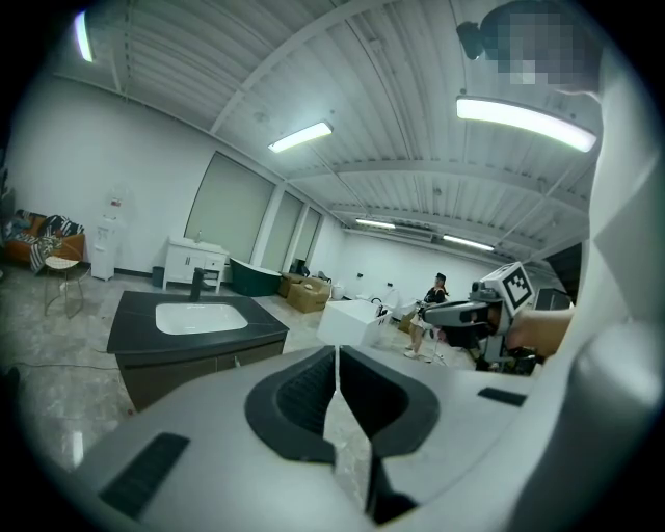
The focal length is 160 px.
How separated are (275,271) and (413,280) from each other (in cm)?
390.1

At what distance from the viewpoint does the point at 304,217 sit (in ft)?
14.172

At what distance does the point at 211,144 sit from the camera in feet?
6.692

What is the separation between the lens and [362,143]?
190.8 cm

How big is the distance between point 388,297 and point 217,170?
17.651 feet

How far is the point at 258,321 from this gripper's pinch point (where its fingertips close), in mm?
860

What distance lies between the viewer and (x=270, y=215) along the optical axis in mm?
3524

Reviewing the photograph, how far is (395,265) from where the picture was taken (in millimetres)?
4705

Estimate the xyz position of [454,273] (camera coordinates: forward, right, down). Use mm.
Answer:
(3793, 3361, 241)

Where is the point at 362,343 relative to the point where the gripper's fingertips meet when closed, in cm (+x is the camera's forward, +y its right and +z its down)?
(191.2, 36.3, 103.3)

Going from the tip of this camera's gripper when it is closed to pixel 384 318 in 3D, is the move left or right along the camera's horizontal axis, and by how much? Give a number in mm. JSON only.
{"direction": "right", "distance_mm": 893}

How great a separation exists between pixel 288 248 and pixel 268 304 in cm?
186.3

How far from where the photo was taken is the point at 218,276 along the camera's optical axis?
2.466 m

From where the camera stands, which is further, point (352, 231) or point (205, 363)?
point (352, 231)

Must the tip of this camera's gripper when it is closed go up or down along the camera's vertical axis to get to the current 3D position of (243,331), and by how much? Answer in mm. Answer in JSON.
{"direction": "down", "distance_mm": 269}

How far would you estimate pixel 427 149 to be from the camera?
5.138ft

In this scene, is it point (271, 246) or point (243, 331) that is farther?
point (271, 246)

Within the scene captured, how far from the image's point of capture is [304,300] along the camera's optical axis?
314.2 centimetres

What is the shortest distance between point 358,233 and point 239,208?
11.952 ft

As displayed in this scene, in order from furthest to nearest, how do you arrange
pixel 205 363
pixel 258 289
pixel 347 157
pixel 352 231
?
pixel 352 231
pixel 258 289
pixel 347 157
pixel 205 363

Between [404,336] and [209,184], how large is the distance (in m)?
5.360

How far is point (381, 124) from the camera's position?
144.9 centimetres

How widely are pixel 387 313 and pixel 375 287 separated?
2.194 m

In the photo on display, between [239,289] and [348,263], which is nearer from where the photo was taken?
[239,289]

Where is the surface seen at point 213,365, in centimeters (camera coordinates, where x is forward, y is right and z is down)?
(49.6, -51.6, 42.5)

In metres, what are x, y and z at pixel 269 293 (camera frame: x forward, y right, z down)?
(3.397, -1.503, 0.649)

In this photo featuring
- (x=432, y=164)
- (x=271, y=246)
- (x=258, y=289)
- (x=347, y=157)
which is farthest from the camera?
(x=271, y=246)
